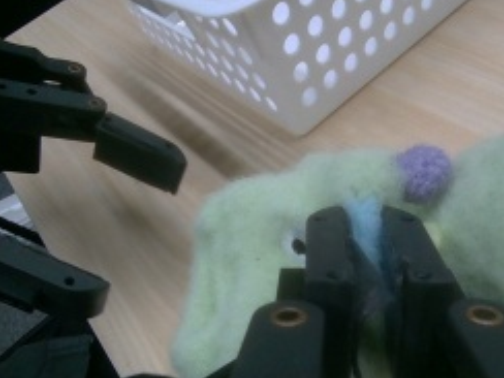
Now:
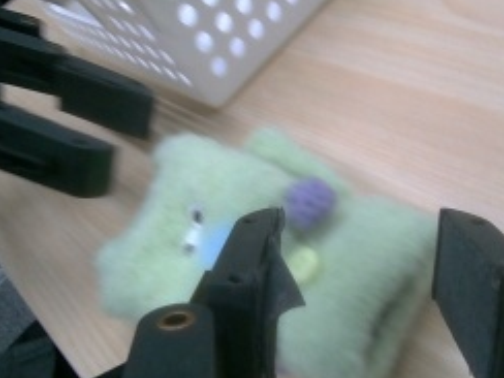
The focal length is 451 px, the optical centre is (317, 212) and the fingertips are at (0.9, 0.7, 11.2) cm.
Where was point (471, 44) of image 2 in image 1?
out of view
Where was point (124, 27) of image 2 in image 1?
[220, 45]
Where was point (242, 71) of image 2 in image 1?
[329, 103]
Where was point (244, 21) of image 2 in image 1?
[342, 54]
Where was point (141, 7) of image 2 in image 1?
[250, 33]
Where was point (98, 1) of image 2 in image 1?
[202, 18]
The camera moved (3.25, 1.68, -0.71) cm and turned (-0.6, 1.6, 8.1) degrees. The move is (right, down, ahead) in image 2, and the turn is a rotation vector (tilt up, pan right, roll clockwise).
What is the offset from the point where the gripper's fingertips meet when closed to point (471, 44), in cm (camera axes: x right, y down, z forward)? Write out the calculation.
In image 1: out of view, so can't triangulate
Depth ≈ 21.4 cm
Right of the camera = (x − centre x) × depth / focal length = (471 − 317) × 21.4 / 451 = 7.3 cm
Down from the camera = (y − centre y) × depth / focal length = (44 − 212) × 21.4 / 451 = -8.0 cm
Offset = (right, down, depth) − fingertips = (7.3, -8.0, 21.4) − (0.9, 0.7, 11.2) = (6.4, -8.7, 10.2) cm
Is that point where the fingertips would close? no
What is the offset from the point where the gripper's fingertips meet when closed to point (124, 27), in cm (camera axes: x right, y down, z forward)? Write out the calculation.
In image 1: (220, 45)
Lens distortion: small
Without the rotation = (220, 45) rotated by (0.6, -1.6, -8.1) degrees = (183, 55)
Parallax in x = 183 − 124 = 59 px
Pixels from centre = 183 − 317 = -134 px
Depth = (focal length × move right − pixels from centre × move ahead) / parallax = (451 × 3.25 − (-134) × (-0.71)) / 59 = (1465.75 − 95.14) / 59 = 1370.61 / 59 = 23.2 cm
Right of the camera = (x − centre x) × depth / focal length = (124 − 317) × 23.2 / 451 = -9.9 cm
Down from the camera = (y − centre y) × depth / focal length = (27 − 212) × 23.2 / 451 = -9.5 cm
Offset = (right, down, depth) − fingertips = (-9.9, -9.5, 23.2) − (0.9, 0.7, 11.2) = (-10.8, -10.2, 12.0) cm
Is that point where the fingertips would close? no
